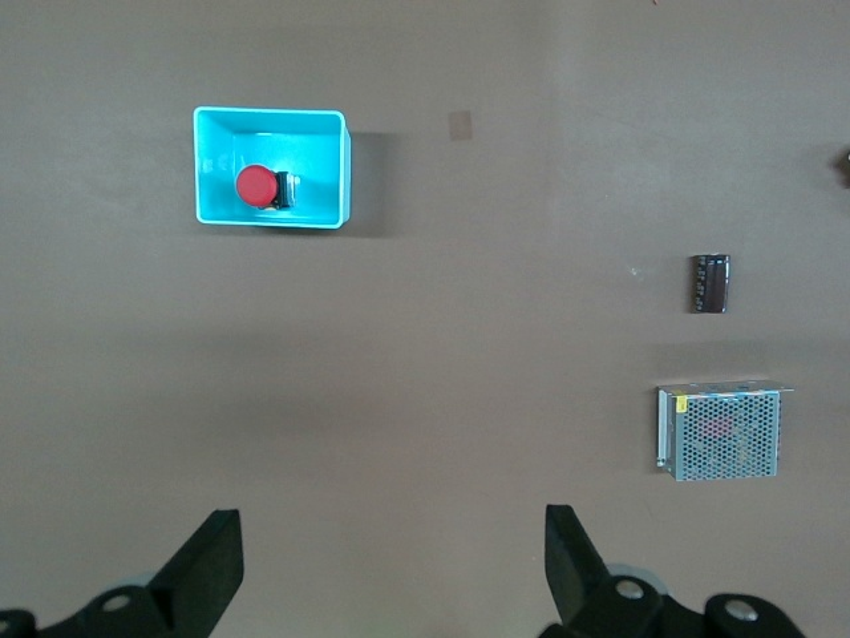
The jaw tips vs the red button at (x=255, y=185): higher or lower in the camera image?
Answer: Lower.
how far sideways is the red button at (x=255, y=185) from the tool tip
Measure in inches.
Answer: Left: 6.1in.
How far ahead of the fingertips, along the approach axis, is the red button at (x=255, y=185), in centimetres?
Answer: 33.8cm.
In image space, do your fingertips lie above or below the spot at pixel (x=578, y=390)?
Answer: Below.
